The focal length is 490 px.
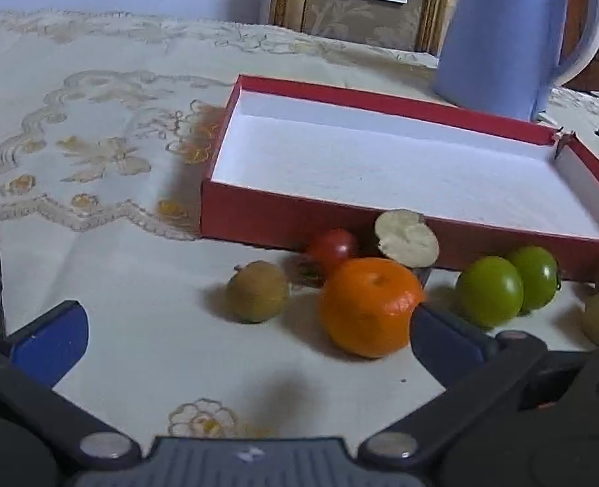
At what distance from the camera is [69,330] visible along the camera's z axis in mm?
120

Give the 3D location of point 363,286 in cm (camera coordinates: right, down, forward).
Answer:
(2.6, 1.8, 19.8)

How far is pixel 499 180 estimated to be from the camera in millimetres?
380

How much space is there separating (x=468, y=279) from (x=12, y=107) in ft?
1.213

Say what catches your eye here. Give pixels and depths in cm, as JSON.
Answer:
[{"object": "blue kettle", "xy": [520, 21], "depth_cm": 46.7}, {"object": "cut pale fruit", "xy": [405, 239], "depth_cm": 23.2}, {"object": "red tomato", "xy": [333, 247], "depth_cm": 23.5}, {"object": "red box", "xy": [428, 172], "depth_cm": 36.7}, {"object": "brown fruit", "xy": [258, 291], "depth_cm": 20.4}]

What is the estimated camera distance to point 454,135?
1.367ft

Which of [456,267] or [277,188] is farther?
[277,188]

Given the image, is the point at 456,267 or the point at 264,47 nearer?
the point at 456,267

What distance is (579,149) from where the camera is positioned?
401 mm

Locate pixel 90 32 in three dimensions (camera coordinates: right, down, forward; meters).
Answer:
(-0.280, -0.281, 0.572)

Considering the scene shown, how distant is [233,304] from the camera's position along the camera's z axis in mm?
207

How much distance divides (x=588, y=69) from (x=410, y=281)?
1.328m

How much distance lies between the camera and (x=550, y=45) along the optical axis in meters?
0.480

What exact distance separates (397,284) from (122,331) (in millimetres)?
116

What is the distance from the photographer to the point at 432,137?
0.416m

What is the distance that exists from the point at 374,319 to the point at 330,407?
3.9cm

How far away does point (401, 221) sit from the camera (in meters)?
0.238

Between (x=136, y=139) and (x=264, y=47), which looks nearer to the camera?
(x=136, y=139)
